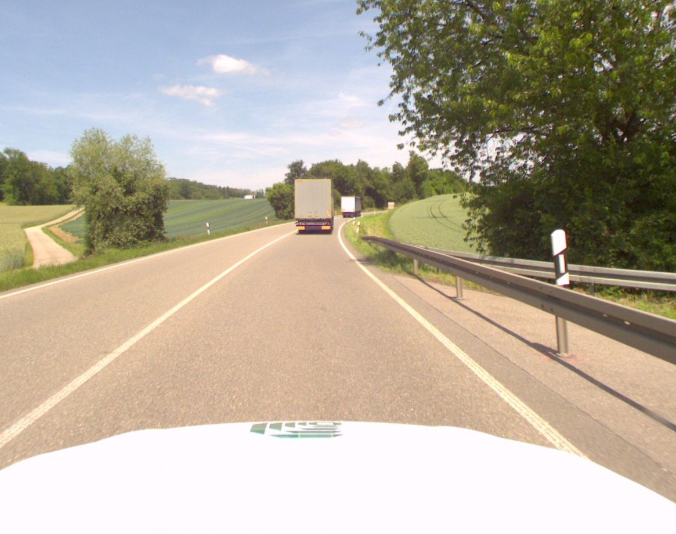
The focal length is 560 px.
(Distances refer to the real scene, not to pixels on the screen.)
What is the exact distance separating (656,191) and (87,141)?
3635 centimetres

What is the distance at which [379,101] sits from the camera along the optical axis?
50.5 ft

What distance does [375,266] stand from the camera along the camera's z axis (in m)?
16.2

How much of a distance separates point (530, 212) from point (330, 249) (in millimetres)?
10472

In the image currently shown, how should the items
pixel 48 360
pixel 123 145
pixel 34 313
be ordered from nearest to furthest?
pixel 48 360 → pixel 34 313 → pixel 123 145

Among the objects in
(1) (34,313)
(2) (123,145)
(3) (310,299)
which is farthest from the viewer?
(2) (123,145)

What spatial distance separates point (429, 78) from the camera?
14.3 meters

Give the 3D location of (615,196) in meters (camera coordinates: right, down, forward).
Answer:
(5.71, -1.48, 12.20)

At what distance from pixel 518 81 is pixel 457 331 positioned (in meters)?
7.34

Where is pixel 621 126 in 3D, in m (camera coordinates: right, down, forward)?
(7.42, -3.70, 15.34)

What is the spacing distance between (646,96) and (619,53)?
0.92 metres

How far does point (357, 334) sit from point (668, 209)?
27.3 ft

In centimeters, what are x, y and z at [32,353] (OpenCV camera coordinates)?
(-347, 96, 619)

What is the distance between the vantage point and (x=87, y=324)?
761 cm

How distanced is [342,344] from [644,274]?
6.61 meters

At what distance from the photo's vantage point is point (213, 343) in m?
6.62

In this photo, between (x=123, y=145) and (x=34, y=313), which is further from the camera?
(x=123, y=145)

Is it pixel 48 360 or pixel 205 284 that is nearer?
pixel 48 360

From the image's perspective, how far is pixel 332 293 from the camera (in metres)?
10.7

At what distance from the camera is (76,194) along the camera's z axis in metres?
35.5

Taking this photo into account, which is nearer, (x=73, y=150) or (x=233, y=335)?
(x=233, y=335)

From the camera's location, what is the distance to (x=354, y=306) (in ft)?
30.4

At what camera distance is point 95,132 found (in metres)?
38.6
